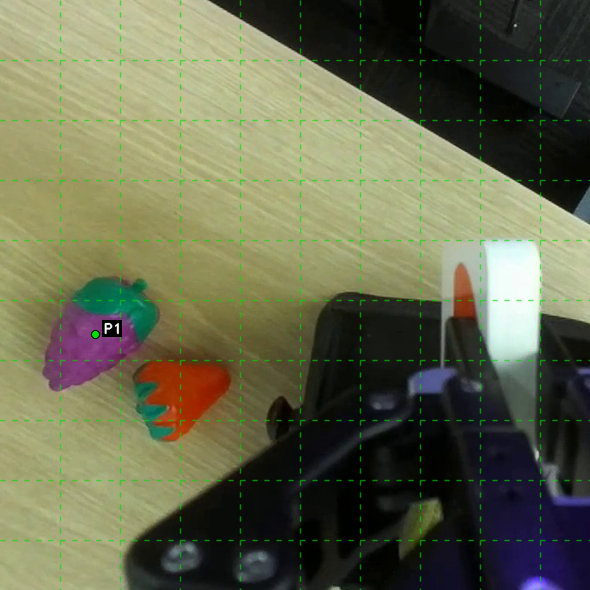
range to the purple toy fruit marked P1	13 inches.
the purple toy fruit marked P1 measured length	3 inches.
